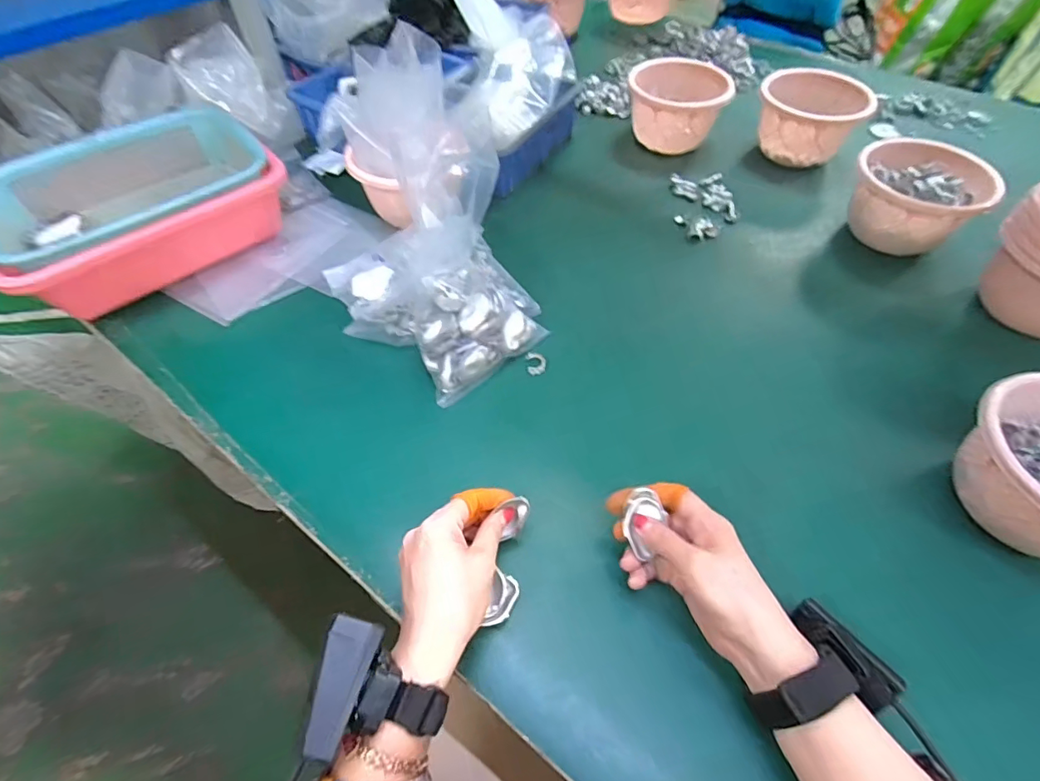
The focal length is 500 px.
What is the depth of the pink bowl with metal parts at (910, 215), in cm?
62.7
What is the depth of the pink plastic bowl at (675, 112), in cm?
76.7
